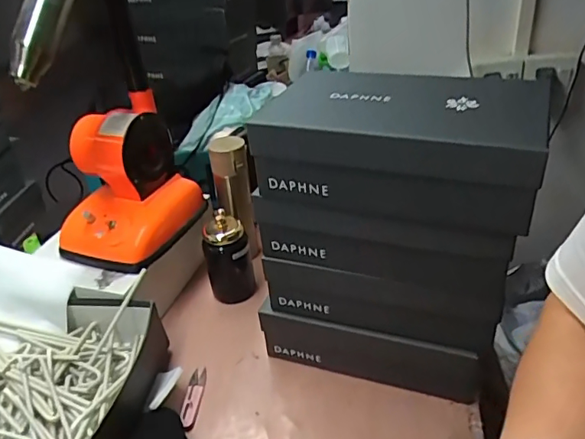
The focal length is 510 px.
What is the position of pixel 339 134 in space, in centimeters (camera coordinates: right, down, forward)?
(4.7, -8.7, 51.6)

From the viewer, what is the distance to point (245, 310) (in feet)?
2.808

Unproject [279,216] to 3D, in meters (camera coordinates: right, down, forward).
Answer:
(-0.015, -0.003, 0.606)

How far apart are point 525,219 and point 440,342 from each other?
0.721 feet

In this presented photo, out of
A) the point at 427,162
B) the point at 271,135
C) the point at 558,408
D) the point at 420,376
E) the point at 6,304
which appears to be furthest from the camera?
the point at 6,304

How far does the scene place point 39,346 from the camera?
74.1cm

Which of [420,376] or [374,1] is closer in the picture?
[420,376]

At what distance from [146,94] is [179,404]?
0.479 meters

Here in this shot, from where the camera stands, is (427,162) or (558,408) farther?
(427,162)

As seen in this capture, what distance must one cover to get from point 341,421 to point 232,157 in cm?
45.0

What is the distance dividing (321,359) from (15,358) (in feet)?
1.409

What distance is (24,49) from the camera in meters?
0.613

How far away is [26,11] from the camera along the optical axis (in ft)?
2.102

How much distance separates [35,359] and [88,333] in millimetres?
83

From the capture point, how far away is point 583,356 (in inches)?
14.08

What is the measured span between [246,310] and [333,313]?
0.724ft

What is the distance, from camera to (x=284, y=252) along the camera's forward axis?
648 mm

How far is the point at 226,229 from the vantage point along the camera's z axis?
0.822 metres

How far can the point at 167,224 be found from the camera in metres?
0.868

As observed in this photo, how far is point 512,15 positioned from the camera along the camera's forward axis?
849 millimetres

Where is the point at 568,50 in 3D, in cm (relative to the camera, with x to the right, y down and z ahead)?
(45.3, -27.7, 83.3)

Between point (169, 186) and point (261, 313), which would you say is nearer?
point (261, 313)

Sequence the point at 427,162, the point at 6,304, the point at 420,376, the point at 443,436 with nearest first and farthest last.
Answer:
the point at 427,162 < the point at 443,436 < the point at 420,376 < the point at 6,304
